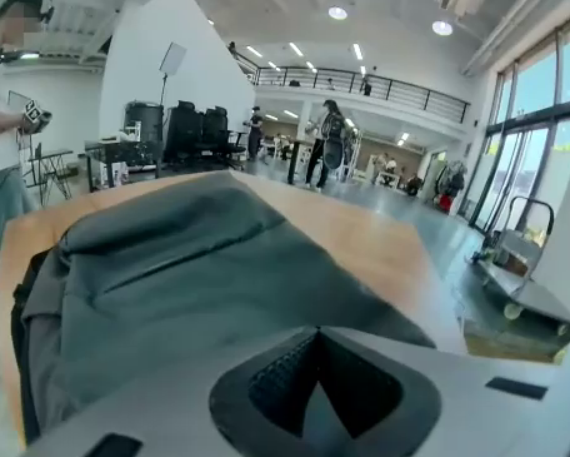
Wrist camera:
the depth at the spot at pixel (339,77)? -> 4.89 m
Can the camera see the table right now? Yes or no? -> yes
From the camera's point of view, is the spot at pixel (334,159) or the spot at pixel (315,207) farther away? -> the spot at pixel (334,159)
